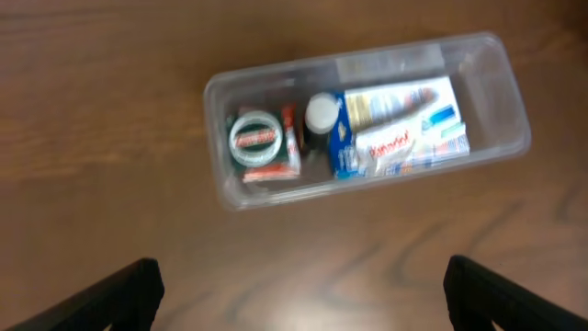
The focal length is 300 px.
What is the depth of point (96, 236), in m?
0.364
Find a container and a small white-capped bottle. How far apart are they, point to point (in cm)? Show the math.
Container: at (487, 55), depth ≈ 33.7 cm
Small white-capped bottle: at (321, 114), depth ≈ 28.8 cm
Gap across the image ≈ 20.8 cm
Depth gap = 33.7 − 28.8 = 4.9 cm
Total distance = √(gap across the image² + depth gap²) = √(20.8² + 4.9²) = 21.4 cm
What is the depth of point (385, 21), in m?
0.427
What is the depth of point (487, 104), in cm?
36.6
